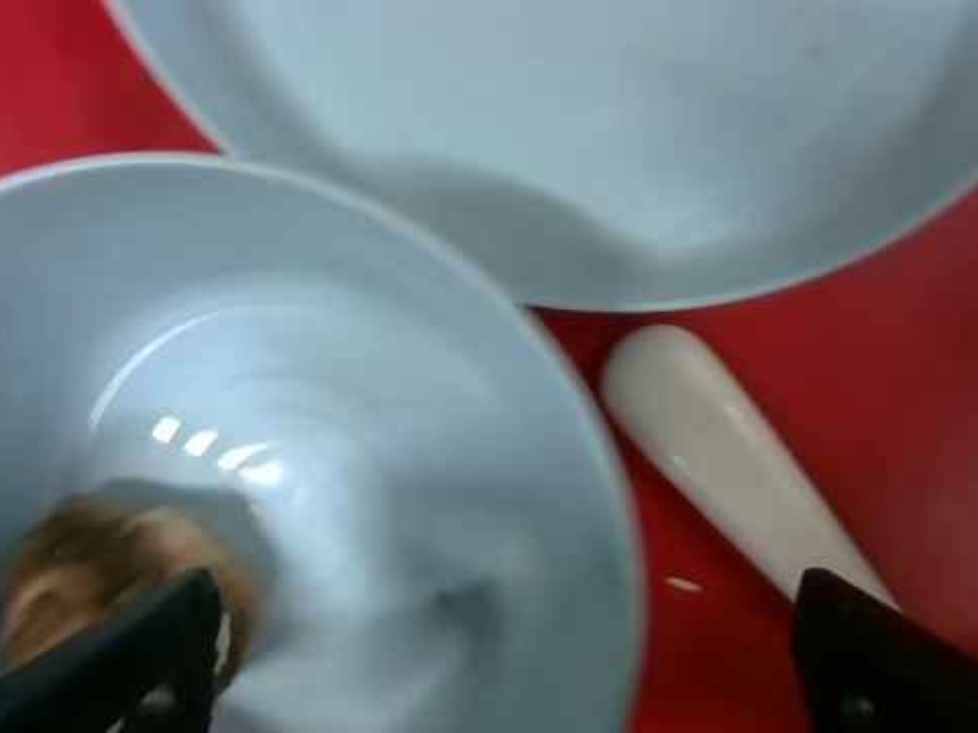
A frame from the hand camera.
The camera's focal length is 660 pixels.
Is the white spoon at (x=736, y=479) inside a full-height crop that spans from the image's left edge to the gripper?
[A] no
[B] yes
A
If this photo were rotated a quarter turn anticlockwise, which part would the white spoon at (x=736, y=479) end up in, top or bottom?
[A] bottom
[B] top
B
